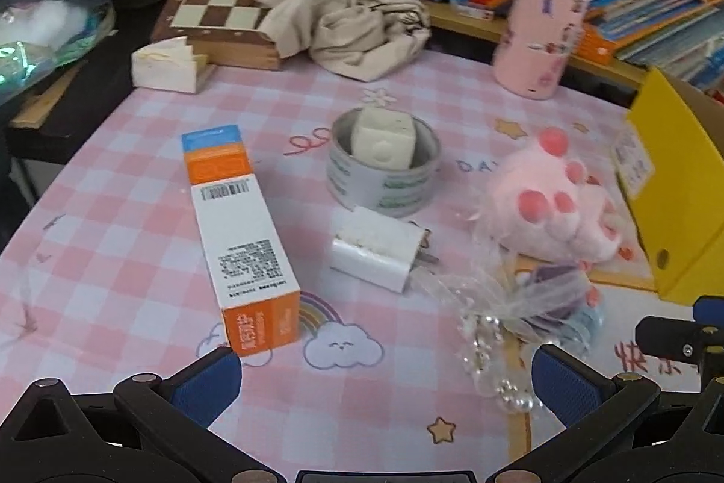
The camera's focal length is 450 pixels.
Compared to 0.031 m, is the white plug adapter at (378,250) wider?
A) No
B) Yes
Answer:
B
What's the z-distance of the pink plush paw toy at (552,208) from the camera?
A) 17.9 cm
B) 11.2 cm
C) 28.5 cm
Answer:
C
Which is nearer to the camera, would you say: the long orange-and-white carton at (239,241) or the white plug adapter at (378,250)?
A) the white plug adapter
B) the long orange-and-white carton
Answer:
B
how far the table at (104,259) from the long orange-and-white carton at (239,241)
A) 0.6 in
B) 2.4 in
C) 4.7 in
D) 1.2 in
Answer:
C
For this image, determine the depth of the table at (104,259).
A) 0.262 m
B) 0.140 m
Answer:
A
